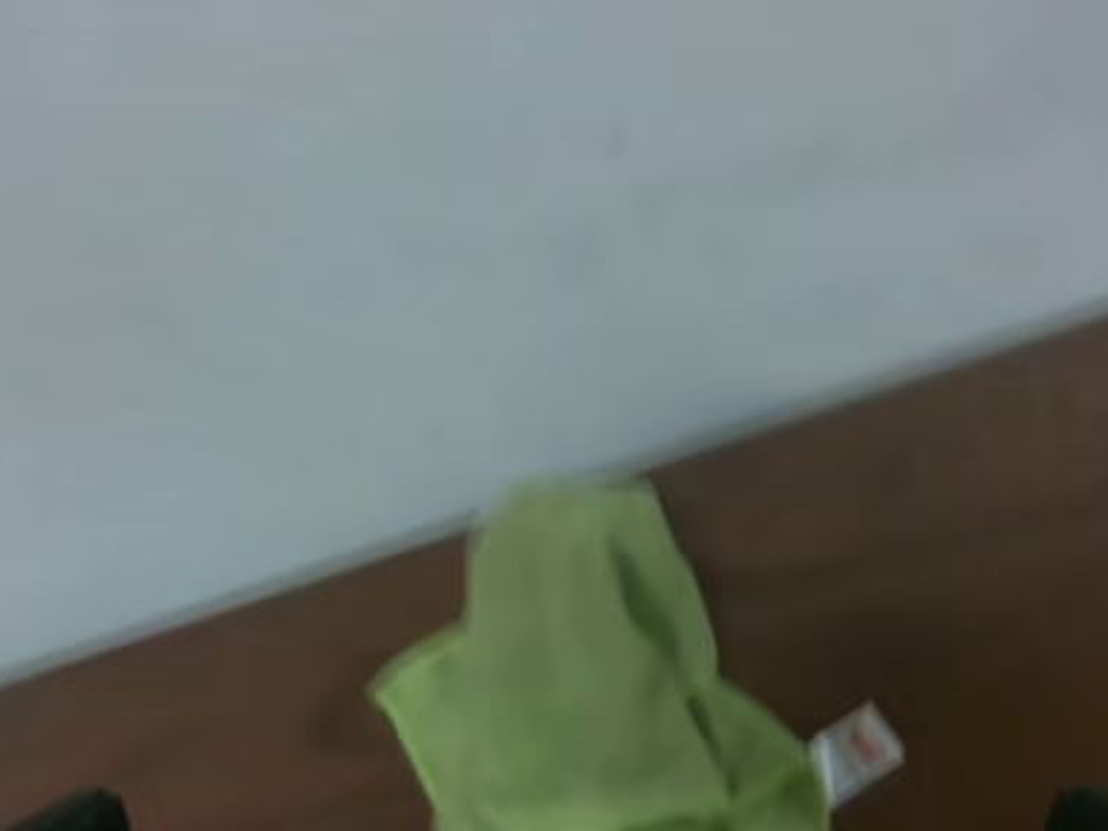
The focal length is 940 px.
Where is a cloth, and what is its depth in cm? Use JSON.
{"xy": [604, 766], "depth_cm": 32.0}
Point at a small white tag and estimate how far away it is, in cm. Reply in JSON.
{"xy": [855, 748], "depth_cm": 33.6}
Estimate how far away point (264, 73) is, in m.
0.317
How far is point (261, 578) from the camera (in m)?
0.467
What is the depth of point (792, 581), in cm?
39.5
